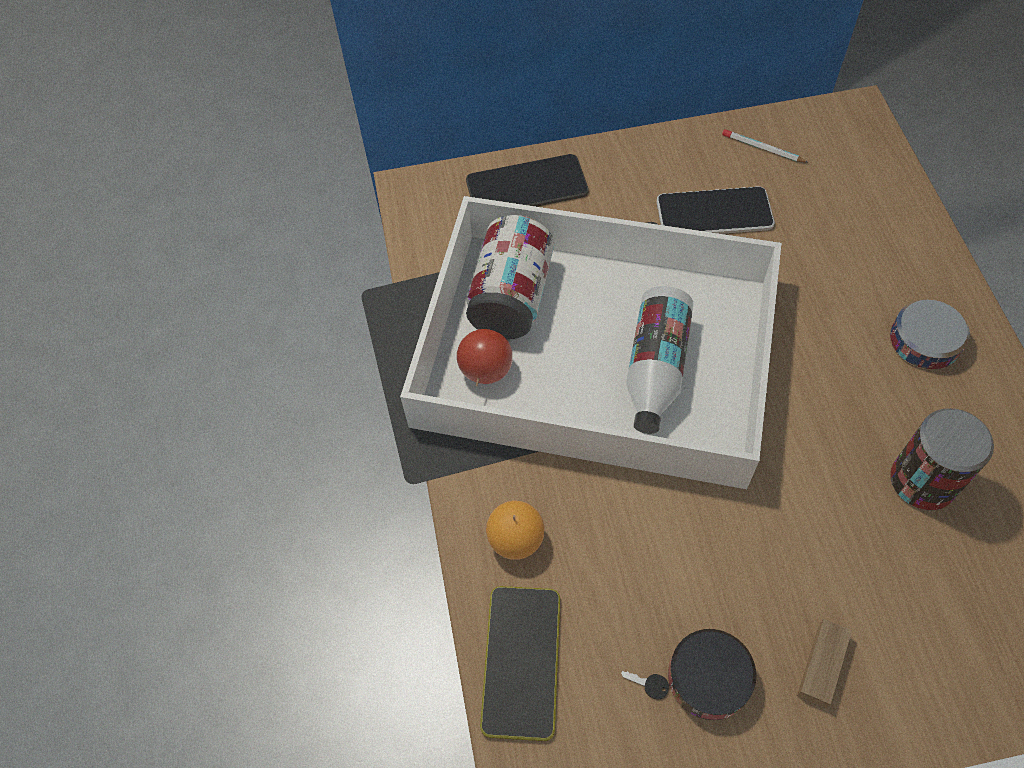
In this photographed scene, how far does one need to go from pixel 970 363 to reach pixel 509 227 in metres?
0.584

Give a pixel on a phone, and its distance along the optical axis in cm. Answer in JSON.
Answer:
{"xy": [531, 182], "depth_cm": 132.6}

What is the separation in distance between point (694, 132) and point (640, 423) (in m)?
0.504

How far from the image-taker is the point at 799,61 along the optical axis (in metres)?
1.504

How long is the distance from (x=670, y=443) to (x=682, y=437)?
88mm

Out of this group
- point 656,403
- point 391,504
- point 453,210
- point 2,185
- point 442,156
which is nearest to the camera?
point 656,403

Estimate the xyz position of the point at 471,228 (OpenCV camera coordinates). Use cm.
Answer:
(-5.4, -20.5, 127.2)

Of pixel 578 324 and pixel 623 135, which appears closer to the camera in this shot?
pixel 578 324

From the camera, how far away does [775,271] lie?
3.788 ft

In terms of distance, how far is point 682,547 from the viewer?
1.064m

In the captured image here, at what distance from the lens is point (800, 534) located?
1.067 m

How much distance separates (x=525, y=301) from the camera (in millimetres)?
1147

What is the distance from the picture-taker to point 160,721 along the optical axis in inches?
65.91

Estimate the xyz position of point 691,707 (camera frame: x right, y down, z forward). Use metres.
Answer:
(0.178, 0.320, 0.952)

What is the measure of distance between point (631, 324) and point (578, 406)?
136mm

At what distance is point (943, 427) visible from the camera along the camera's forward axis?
1005 mm

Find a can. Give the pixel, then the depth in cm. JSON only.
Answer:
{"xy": [941, 458], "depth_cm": 98.7}

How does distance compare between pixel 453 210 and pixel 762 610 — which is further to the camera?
pixel 453 210

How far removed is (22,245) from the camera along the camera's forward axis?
2219 mm
